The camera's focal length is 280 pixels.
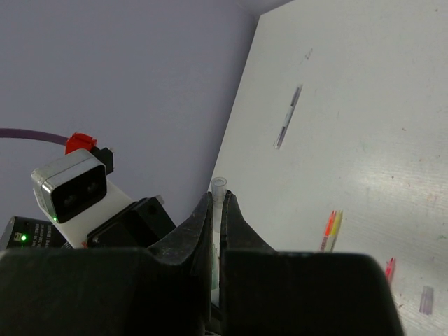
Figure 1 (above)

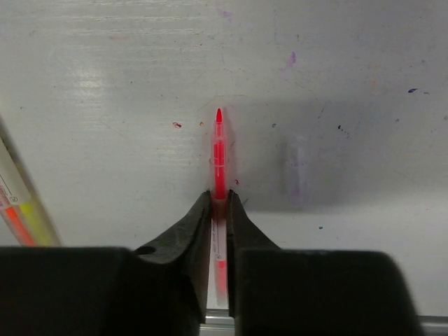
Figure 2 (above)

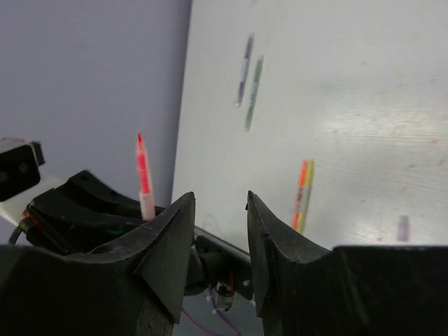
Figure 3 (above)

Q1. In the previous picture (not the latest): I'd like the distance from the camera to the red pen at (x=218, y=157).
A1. 13.5 centimetres.

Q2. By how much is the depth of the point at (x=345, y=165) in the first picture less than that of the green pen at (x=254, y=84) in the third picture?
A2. 7.8 centimetres.

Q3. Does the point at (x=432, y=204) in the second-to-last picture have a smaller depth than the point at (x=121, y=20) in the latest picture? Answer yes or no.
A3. Yes.

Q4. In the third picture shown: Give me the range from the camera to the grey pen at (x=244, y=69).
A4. 58.6 centimetres.

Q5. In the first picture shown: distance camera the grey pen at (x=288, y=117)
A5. 62.9 centimetres.

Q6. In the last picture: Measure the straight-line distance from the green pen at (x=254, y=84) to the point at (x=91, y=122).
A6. 40.2 centimetres.

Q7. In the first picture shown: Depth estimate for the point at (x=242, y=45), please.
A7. 86.4 centimetres.

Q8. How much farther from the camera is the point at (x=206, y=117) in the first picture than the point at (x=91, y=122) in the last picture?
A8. 16.9 centimetres.

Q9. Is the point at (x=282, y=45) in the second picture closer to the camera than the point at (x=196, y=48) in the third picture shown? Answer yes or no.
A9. Yes.

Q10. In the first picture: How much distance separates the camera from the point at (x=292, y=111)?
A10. 62.6 centimetres.

